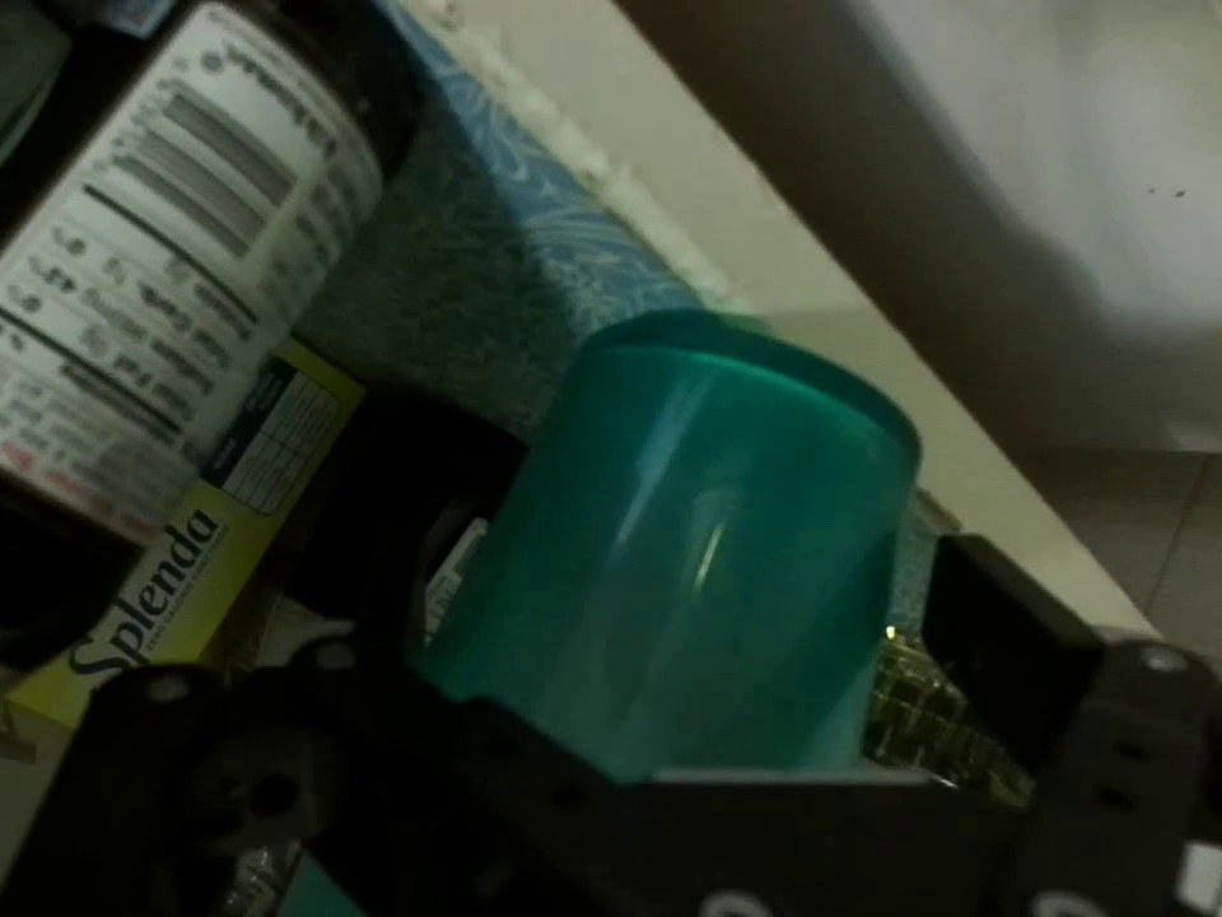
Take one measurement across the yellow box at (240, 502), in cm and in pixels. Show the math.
True span ≈ 15.3 cm
Edges: (66, 725), (341, 373)
Span in the image = √((341 − 66)² + (725 − 373)²) = 447 px
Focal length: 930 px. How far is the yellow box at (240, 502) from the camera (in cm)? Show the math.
Distance = focal length × true span ÷ span in the image = 930 × 15.3 ÷ 447 = 31.8 cm
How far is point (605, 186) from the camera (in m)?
0.139
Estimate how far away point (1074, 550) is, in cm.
20.3
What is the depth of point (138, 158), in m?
0.110
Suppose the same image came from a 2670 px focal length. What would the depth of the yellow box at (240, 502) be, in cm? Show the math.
Distance = focal length × true span ÷ span in the image = 2670 × 15.3 ÷ 447 = 91.4 cm
